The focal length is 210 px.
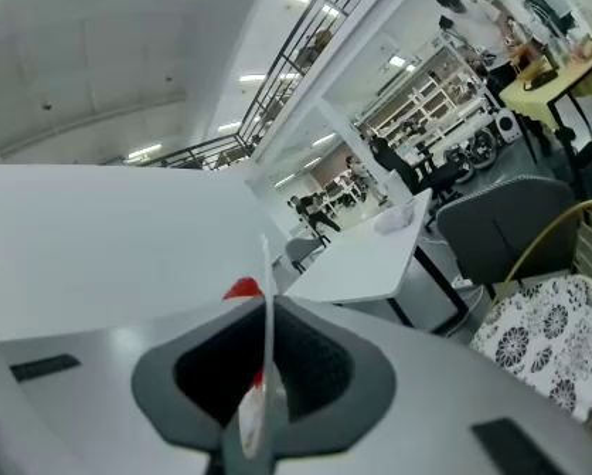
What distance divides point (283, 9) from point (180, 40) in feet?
9.66

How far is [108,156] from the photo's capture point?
15.739 feet

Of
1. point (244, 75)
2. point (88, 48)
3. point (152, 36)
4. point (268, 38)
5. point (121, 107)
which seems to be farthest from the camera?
point (244, 75)

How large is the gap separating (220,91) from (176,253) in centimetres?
491.0

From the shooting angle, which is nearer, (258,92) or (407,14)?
(407,14)

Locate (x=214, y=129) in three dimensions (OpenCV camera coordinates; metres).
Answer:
(-3.029, -3.971, 6.913)

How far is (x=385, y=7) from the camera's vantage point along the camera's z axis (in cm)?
185.9

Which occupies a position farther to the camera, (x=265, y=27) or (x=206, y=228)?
(x=265, y=27)

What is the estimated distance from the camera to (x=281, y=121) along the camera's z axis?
155.23 inches

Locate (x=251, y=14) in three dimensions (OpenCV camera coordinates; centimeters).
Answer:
(-81.3, -460.5, 291.3)

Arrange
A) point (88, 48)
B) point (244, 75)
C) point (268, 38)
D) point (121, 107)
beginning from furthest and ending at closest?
1. point (244, 75)
2. point (268, 38)
3. point (121, 107)
4. point (88, 48)

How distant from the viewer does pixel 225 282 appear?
2.39 metres

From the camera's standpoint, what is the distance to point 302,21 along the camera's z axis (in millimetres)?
2679

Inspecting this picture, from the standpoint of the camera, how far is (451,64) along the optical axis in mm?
2224

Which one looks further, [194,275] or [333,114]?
[333,114]

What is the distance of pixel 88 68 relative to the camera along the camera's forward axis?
2377 mm

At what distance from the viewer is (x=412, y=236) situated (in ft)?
2.46

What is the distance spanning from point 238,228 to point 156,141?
5.83 meters

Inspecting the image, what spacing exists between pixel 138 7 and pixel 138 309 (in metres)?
5.36

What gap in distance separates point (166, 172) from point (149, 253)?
1.08 m

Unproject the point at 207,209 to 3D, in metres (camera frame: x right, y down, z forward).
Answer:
(-1.116, -0.333, 2.541)

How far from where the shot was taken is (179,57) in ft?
12.13

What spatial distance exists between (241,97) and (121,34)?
4406 mm
